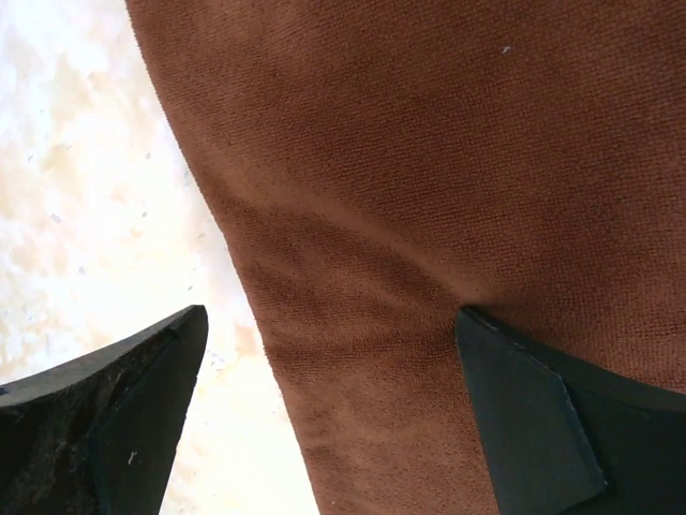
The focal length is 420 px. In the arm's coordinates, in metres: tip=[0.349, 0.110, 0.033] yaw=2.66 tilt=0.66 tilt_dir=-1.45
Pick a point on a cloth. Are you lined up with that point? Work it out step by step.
Cloth: at (403, 161)
Where the gripper would land if lowered straight down: (343, 306)
Offset right in the image ≈ 0.022 m
Offset up in the image ≈ 0.055 m
Image right, in the arm's axes = (cos(yaw), sin(yaw)) = (cos(2.66), sin(2.66)) = (-0.886, 0.463)
Image up, in the arm's axes = (-sin(yaw), cos(yaw)) = (-0.463, -0.886)
Move = offset right * image right + offset up * image up = 0.022 * (-0.886, 0.463) + 0.055 * (-0.463, -0.886) = (-0.045, -0.039) m
New position = tip + move = (0.349, 0.110) + (-0.045, -0.039) = (0.304, 0.071) m
Length of the move = sqrt((-0.045)^2 + (-0.039)^2) = 0.060 m
Lined up (within 0.02 m)? 0.060 >= 0.02, so no
